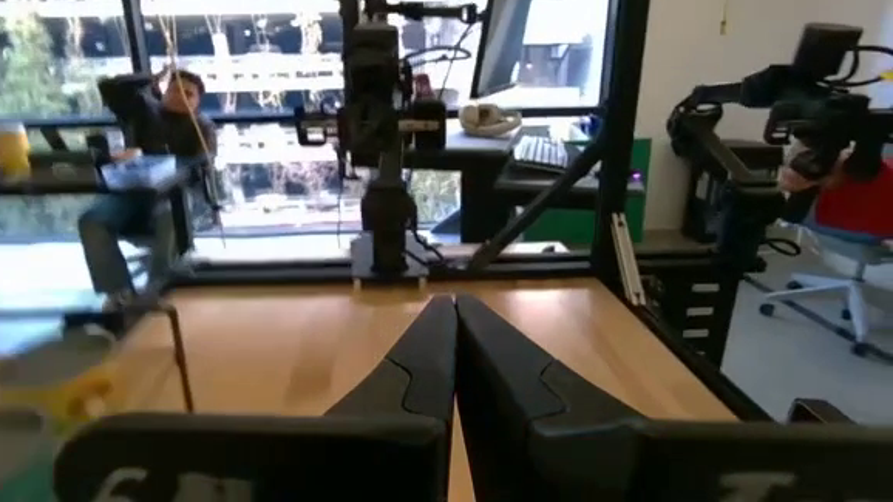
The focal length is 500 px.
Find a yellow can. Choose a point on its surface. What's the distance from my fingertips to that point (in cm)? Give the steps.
Where the fingertips would meet: pixel (449, 316), depth ~ 11.0 cm
Yellow can: pixel (13, 147), depth ~ 202.2 cm
Ahead = object depth - fingertip depth = 202.2 - 11.0 = 191.2 cm
Right of the fingertips ~ -160.5 cm
Down from the fingertips ~ -35.4 cm
Straight-line distance = sqrt(ahead**2 + right**2 + down**2) = sqrt(191.2**2 + (-160.5)**2 + (-35.4)**2) = 252.1 cm
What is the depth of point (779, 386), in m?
1.931
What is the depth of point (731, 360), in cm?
210.9
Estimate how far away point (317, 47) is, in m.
3.272
